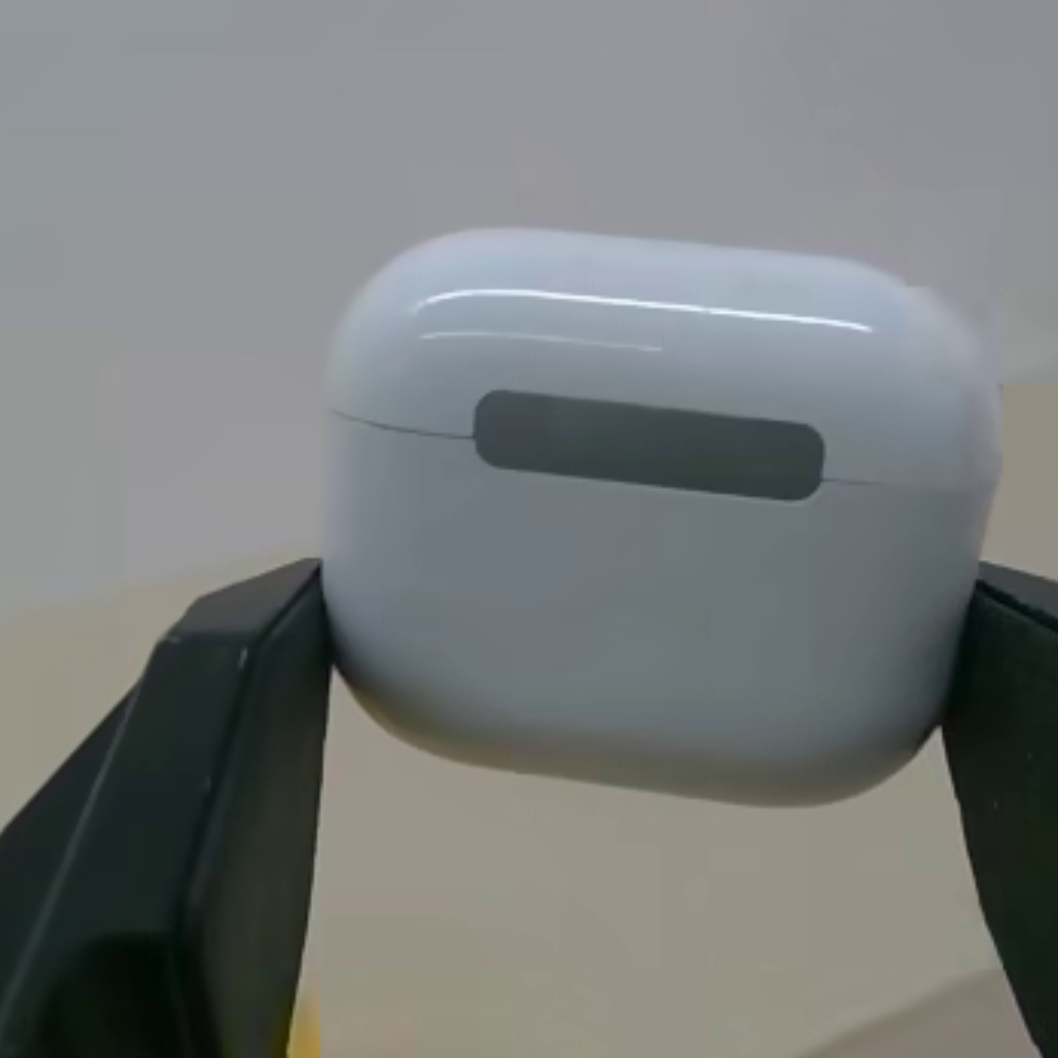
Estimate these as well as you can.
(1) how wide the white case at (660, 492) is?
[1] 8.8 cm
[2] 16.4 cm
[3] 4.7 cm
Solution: [3] 4.7 cm
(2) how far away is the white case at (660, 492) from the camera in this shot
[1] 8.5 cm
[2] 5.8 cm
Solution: [1] 8.5 cm
